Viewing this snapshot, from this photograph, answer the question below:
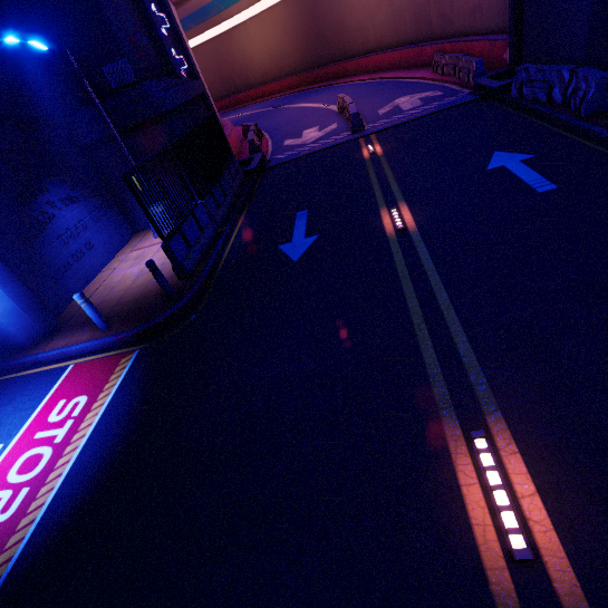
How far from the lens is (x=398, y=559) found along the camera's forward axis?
11.3ft

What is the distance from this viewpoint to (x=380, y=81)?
2478 cm

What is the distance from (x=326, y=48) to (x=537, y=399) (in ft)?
126

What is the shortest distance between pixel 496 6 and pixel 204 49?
128 ft

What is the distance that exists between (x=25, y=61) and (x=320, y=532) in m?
14.8

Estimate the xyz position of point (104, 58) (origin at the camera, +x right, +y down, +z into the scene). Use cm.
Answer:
(-626, -771, 1088)

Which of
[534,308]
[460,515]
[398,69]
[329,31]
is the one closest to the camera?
[460,515]

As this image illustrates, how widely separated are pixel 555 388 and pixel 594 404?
0.37 meters

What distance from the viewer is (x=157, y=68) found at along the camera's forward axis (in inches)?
488

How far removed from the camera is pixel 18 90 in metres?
10.2

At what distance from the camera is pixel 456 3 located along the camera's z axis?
18.6m

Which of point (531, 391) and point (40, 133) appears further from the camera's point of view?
point (40, 133)

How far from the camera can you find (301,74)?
36.7 meters

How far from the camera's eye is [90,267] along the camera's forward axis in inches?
453

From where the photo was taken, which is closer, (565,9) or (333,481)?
(333,481)

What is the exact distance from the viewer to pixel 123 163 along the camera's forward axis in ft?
40.9

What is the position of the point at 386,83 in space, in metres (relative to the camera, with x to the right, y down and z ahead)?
(5.59, -15.01, 23.68)

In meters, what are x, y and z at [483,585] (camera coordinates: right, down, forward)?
(1.51, 2.36, 3.11)

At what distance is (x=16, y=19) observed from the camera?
1037cm

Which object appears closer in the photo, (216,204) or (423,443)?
(423,443)

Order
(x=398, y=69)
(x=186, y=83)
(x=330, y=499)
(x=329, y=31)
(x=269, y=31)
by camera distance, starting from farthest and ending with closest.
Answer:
(x=269, y=31) → (x=329, y=31) → (x=398, y=69) → (x=186, y=83) → (x=330, y=499)

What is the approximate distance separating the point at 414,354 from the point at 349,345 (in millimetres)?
1033

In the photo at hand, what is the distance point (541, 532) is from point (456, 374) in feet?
6.09
